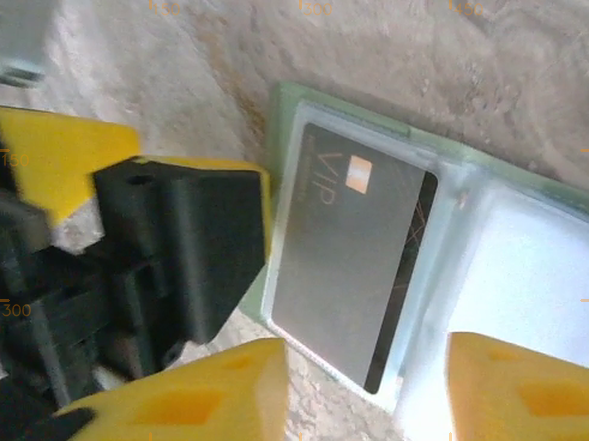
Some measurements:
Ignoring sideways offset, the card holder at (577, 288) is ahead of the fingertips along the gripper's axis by 3.6 cm.
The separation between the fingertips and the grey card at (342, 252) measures 7.5 cm.
